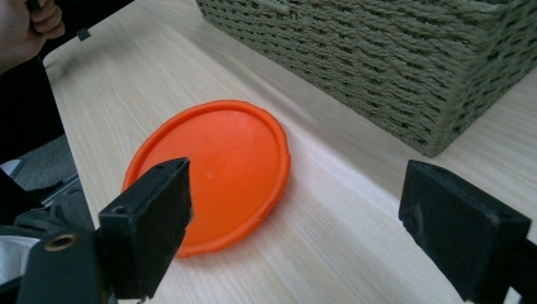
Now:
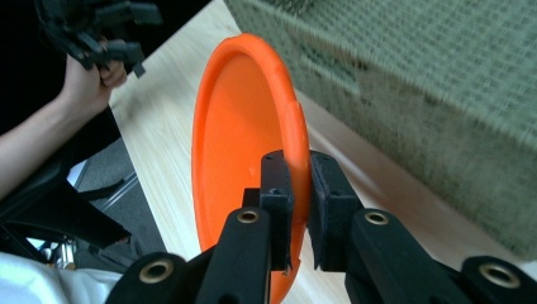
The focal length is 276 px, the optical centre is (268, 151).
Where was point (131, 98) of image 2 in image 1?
[69, 57]
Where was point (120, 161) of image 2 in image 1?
[62, 163]
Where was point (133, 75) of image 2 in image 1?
[76, 39]
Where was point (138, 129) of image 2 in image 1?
[72, 83]
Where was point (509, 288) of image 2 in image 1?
on the gripper
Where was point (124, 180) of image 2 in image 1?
[63, 182]
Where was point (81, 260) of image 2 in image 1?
out of view
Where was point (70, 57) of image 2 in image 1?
out of view
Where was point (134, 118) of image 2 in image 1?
[70, 74]
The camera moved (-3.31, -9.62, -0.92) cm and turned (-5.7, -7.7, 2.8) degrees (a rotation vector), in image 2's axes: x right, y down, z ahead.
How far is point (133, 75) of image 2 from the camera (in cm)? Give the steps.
In image 1: (76, 39)
Lens distortion: small
Corrected for the turn = (76, 39) rotated by (5.7, 7.7, -2.8) degrees = (114, 25)
Shift in y = 25 − 75 = -50 px
Pixels from centre = 25 − 151 = -126 px
Depth = (focal length × move down − pixels from centre × move ahead) / shift = (276 × (-9.62) − (-126) × (-0.92)) / (-50) = (-2655.12 − 115.92) / (-50) = -2771.04 / (-50) = 55.4 cm
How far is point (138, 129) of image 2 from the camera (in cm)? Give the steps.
In image 1: (72, 83)
Lens distortion: small
Corrected for the turn = (72, 83) rotated by (5.7, 7.7, -2.8) degrees = (115, 68)
Shift in y = 68 − 129 = -61 px
Pixels from centre = 68 − 151 = -83 px
Depth = (focal length × move down − pixels from centre × move ahead) / shift = (276 × (-9.62) − (-83) × (-0.92)) / (-61) = (-2655.12 − 76.36) / (-61) = -2731.48 / (-61) = 44.8 cm
